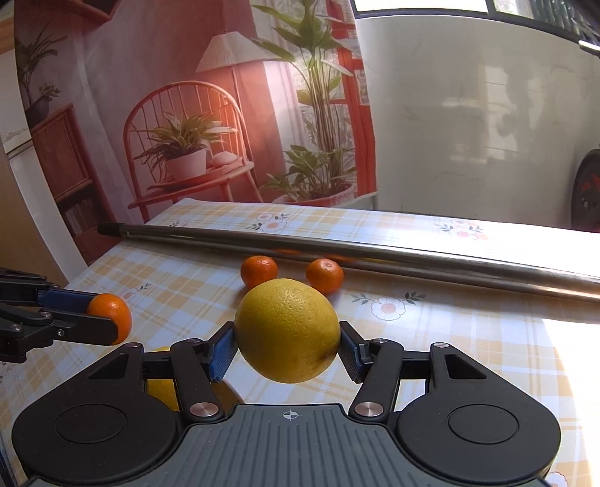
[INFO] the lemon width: 5.1cm
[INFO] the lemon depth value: 11.5cm
